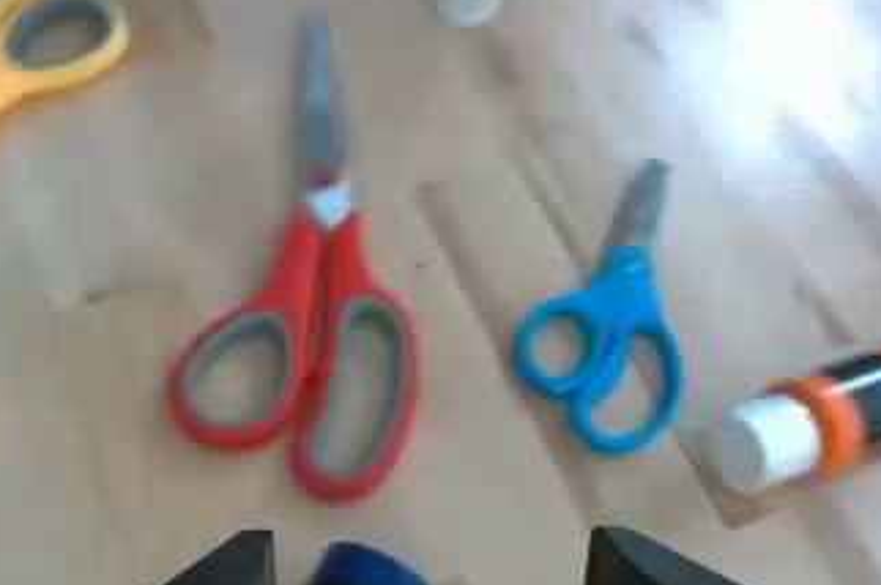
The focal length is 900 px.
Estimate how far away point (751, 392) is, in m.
0.307
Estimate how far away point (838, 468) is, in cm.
27.7
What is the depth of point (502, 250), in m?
0.315
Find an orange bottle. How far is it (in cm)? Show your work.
Pixel: (849, 414)
Edges: (840, 361), (873, 454)
Span in pixels = sqrt((873 - 840)**2 + (454 - 361)**2) = 99 px
Actual span ~ 3.1 cm
Depth = focal length * actual span / span in pixels = 900 * 3.1 / 99 = 28.2 cm
